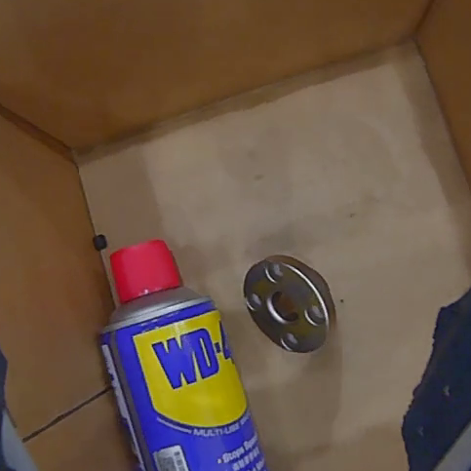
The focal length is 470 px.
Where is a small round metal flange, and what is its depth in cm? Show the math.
Pixel: (287, 304)
Edges: (253, 265), (326, 338)
Size in the image = √((326 − 253)² + (338 − 265)²) = 103 px
Physical size ≈ 5.4 cm
Depth = focal length × physical size ÷ size in the image = 470 × 5.4 ÷ 103 = 24.6 cm
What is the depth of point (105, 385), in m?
0.240
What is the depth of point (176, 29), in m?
0.197
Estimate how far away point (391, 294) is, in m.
0.266
